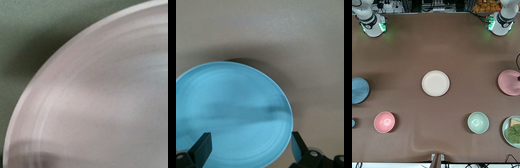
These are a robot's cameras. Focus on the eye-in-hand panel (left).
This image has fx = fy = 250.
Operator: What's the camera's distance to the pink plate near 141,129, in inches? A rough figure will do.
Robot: About 7 in.
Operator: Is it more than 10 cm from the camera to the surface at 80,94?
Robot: Yes.
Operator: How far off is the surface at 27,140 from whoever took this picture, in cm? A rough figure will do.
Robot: About 16 cm.
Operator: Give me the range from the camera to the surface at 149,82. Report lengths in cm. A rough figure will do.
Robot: About 16 cm.
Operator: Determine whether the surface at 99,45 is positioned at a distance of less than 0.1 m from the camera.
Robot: No.
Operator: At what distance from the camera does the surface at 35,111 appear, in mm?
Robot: About 152 mm.
